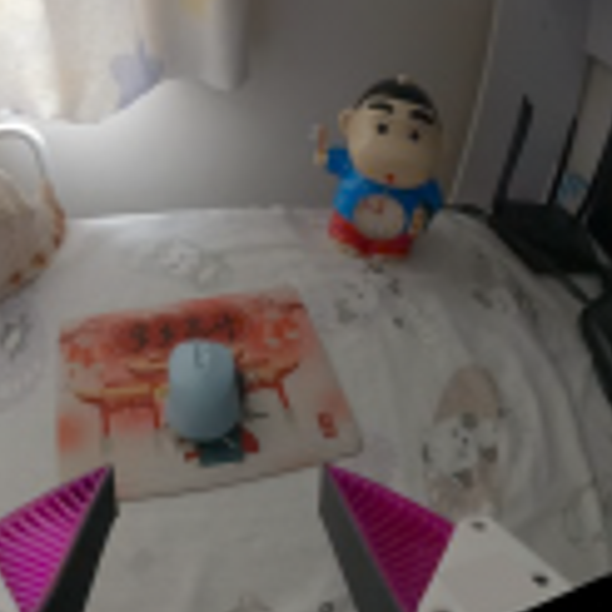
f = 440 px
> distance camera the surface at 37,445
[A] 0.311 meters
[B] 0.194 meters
A
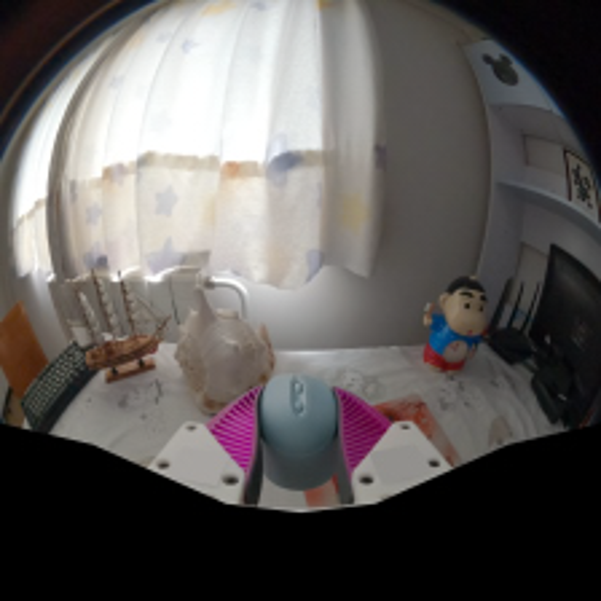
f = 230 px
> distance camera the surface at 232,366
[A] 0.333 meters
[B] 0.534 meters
A
